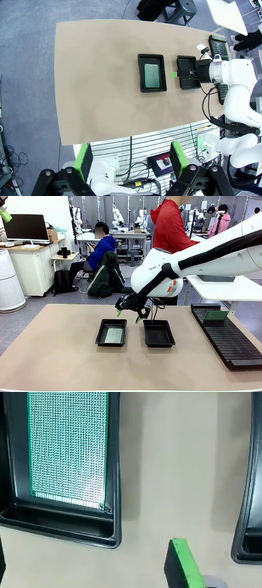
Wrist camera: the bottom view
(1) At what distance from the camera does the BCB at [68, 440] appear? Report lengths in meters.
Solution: The BCB at [68, 440] sits about 0.269 meters away.
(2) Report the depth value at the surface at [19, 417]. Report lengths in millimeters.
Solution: I'd say 272 millimeters.
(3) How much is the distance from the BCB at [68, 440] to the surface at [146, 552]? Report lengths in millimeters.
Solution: They're about 131 millimeters apart.
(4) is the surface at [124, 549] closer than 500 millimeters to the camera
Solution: Yes
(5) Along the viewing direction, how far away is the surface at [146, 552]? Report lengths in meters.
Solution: Estimated at 0.294 meters.
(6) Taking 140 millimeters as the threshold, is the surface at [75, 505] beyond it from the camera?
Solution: Yes
